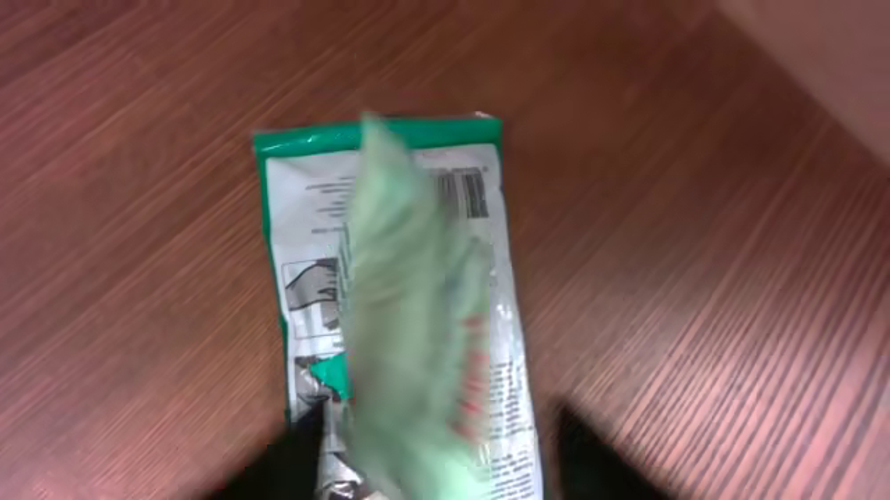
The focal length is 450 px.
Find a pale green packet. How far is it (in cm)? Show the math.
Location: (415, 264)
Edge pixels: (341, 309), (488, 309)
Size in pixels = 488 - 341 = 147 px
True size ≈ 7.6 cm
Depth = focal length * true size / size in pixels = 450 * 7.6 / 147 = 23.3 cm
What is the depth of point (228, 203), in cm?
24.7
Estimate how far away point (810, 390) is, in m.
0.289
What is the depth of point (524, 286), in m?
0.268
